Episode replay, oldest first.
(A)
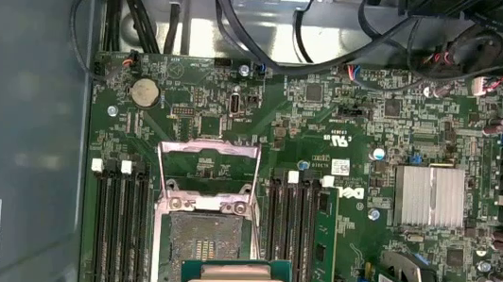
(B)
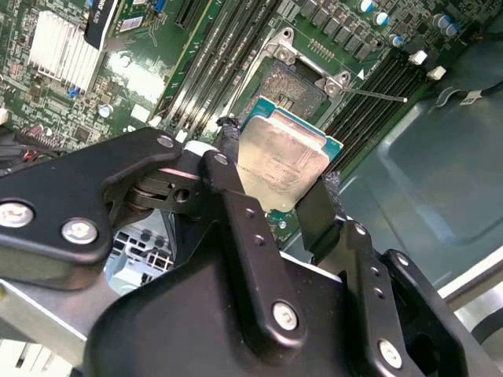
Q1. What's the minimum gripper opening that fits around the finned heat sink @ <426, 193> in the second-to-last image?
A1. approx. 4.6 centimetres

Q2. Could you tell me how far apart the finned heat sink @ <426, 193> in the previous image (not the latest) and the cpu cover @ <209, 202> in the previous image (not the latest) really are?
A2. approx. 15.2 centimetres

